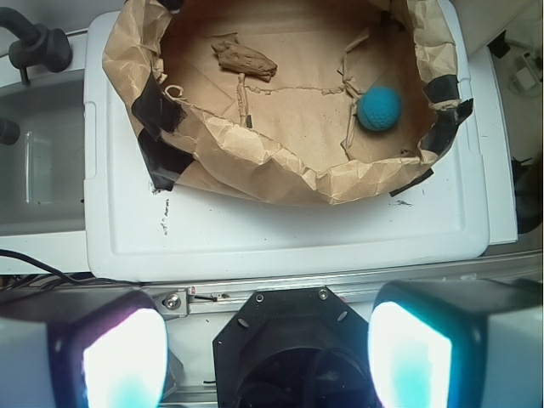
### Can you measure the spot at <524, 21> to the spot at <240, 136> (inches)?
14.7 inches

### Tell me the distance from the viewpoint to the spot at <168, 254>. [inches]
11.0 inches

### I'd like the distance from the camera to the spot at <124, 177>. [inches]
11.2 inches

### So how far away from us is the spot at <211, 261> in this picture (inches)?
10.9 inches

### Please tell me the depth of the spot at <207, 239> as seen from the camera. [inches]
11.0 inches

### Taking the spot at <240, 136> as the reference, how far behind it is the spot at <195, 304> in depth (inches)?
3.8 inches

